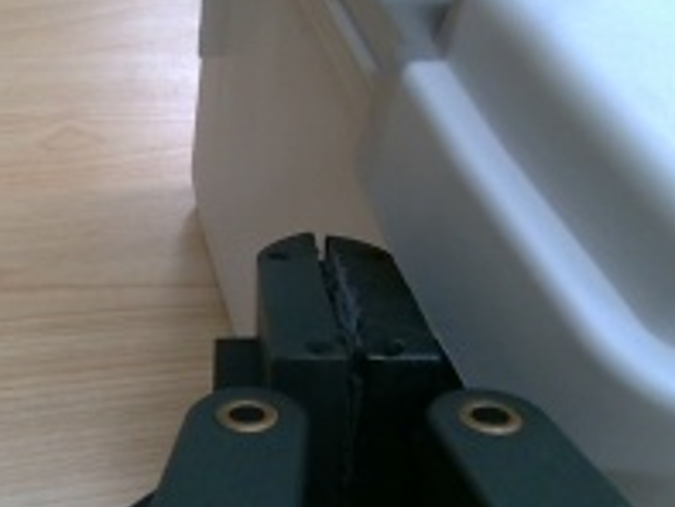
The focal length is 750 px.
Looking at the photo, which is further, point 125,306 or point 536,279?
point 125,306

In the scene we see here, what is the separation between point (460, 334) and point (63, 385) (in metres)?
0.14

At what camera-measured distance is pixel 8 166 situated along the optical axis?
0.24 meters

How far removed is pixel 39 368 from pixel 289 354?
138mm

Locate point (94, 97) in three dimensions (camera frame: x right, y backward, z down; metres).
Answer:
(-0.090, -0.267, -0.057)

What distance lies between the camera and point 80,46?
0.28 metres

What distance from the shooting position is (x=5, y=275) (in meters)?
0.21

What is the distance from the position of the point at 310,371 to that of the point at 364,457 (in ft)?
0.04

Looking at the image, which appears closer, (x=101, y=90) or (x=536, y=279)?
(x=536, y=279)

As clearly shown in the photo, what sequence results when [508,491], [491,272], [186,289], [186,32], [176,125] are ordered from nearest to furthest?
[508,491]
[491,272]
[186,289]
[176,125]
[186,32]

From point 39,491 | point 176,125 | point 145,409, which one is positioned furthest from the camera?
point 176,125

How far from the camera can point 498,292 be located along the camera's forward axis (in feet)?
0.28

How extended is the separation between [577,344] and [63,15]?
27.6 cm

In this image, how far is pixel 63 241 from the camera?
0.22 metres

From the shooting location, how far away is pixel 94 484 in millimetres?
178

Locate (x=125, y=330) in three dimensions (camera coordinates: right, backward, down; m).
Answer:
(-0.061, -0.208, 0.022)

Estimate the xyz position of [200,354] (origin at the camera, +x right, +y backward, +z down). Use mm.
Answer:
(-40, -210, 29)

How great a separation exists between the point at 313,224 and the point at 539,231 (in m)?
0.07

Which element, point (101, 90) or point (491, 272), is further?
point (101, 90)

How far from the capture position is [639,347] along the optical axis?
7.3 cm

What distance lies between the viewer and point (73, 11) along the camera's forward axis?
0.968 feet

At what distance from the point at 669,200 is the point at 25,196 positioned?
20.6 centimetres

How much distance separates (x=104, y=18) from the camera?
0.973 feet
